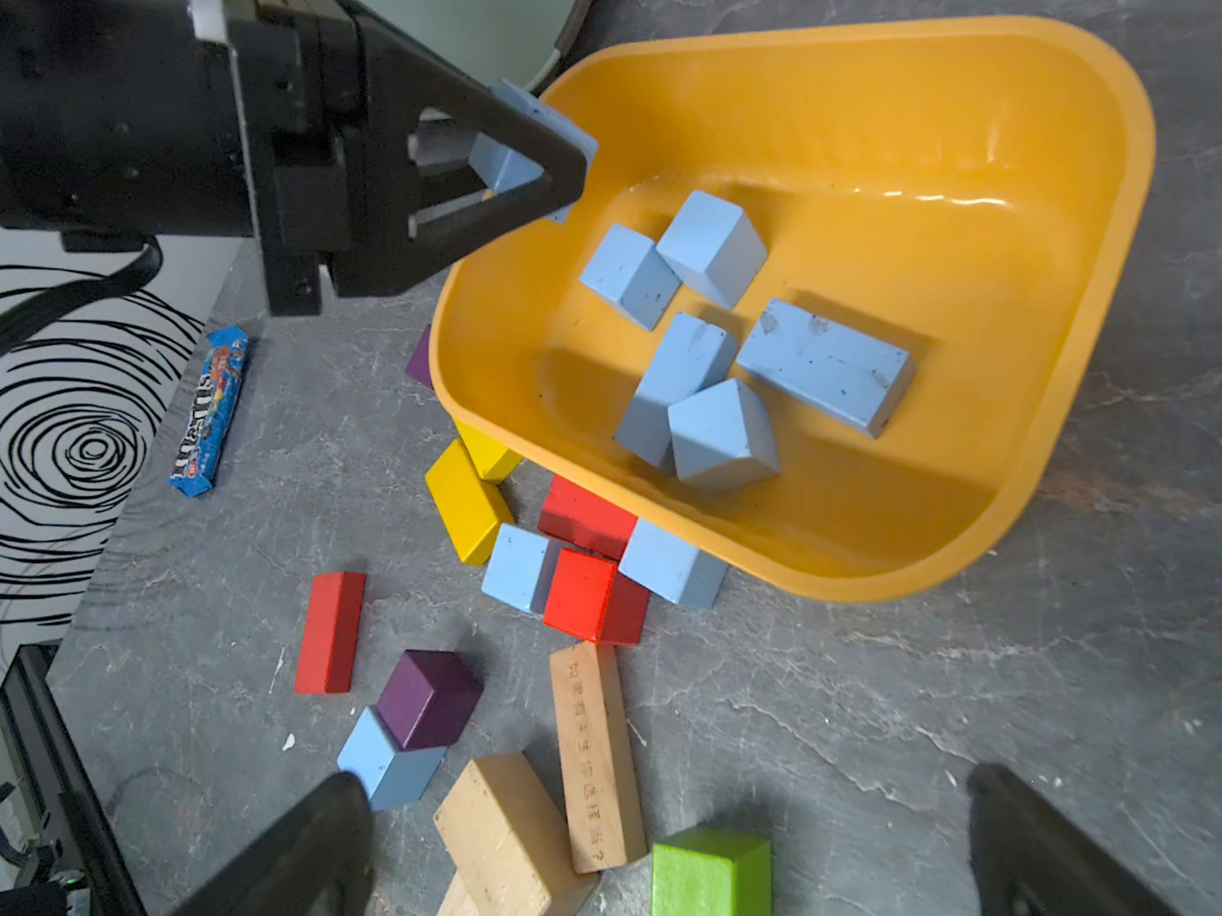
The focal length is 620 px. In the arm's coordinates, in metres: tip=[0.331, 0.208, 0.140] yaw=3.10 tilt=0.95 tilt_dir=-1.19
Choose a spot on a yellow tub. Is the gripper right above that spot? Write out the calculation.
Yellow tub: at (1130, 185)
Spot straight below the gripper: (867, 752)
Gap right in the image ≈ 0.090 m
Gap up in the image ≈ 0.121 m
Image right, in the arm's axes = (cos(yaw), sin(yaw)) = (cos(3.10), sin(3.10)) = (-0.999, 0.042)
Image up, in the arm's axes = (-sin(yaw), cos(yaw)) = (-0.042, -0.999)
Move = gap right × image right + gap up × image up = 0.090 × (-0.999, 0.042) + 0.121 × (-0.042, -0.999) = (-0.095, -0.117) m
New position = tip + move = (0.331, 0.208) + (-0.095, -0.117) = (0.236, 0.091) m
Distance to move = √((-0.095)² + (-0.117)²) = 0.151 m
Lined up (within 0.02 m)? 0.151 ≥ 0.02, so no
